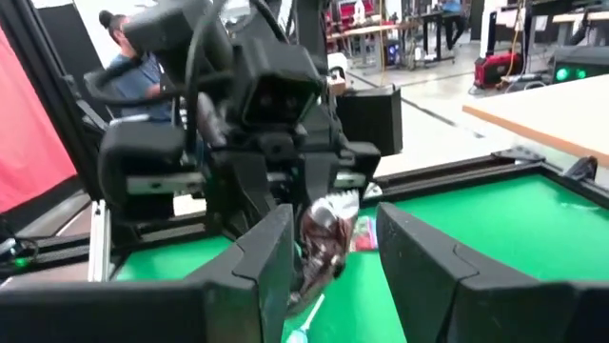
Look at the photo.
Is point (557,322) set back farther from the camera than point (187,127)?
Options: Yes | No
No
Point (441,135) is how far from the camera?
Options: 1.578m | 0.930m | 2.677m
2.677m
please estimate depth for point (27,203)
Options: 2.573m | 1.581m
2.573m
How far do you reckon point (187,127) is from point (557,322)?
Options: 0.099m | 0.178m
0.178m
